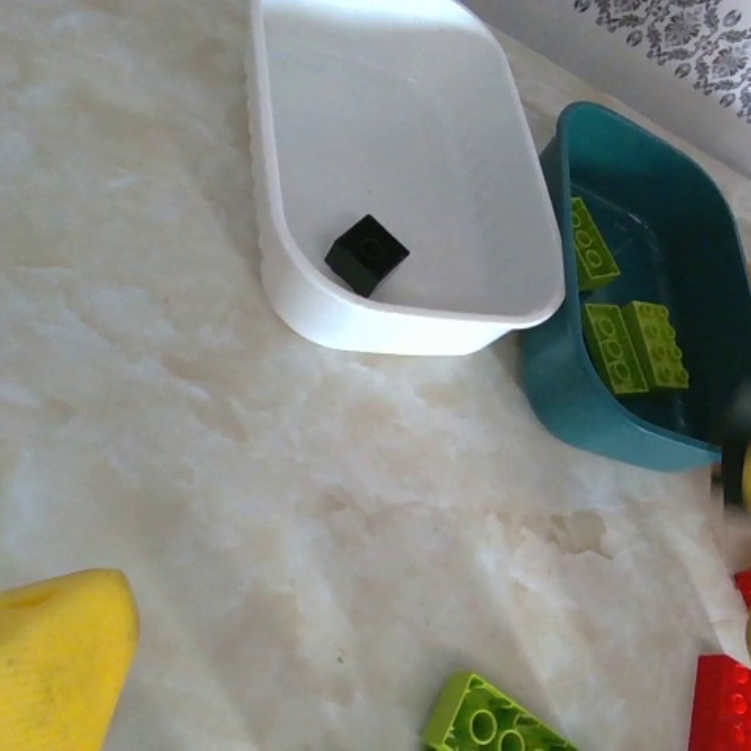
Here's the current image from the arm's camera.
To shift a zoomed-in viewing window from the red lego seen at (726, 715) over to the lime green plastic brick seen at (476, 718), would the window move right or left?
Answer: Left
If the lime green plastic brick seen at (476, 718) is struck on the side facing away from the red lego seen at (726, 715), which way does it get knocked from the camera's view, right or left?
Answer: Right
